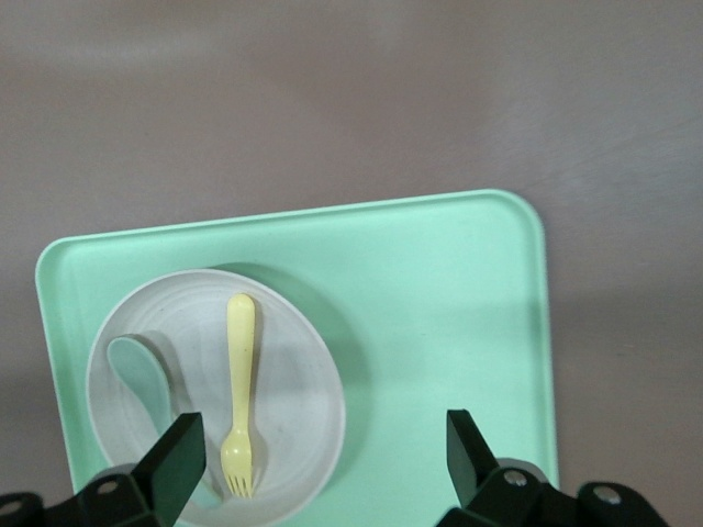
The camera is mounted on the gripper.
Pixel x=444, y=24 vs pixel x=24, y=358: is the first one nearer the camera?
Yep.
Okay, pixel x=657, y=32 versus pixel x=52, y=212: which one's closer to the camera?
Pixel x=657, y=32.
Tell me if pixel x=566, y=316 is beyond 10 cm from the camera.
Yep.
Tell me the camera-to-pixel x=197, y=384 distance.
32.5 cm.
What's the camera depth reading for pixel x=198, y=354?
32.2 cm.
